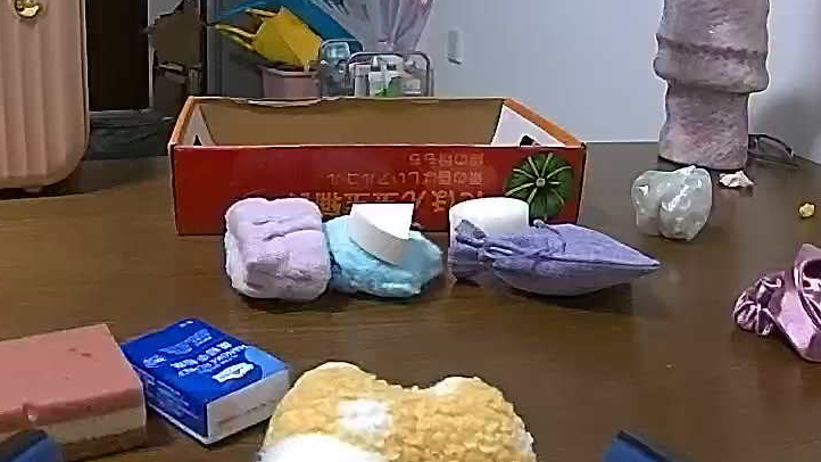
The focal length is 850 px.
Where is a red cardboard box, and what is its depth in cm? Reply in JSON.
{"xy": [430, 154], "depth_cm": 64.6}
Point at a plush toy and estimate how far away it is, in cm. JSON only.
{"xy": [361, 456], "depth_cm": 28.5}
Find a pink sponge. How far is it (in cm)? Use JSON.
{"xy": [69, 385], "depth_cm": 36.1}
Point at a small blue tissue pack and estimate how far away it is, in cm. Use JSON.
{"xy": [215, 385], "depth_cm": 37.8}
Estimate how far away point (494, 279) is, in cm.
57.7
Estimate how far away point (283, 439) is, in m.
0.300
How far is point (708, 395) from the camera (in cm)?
42.2
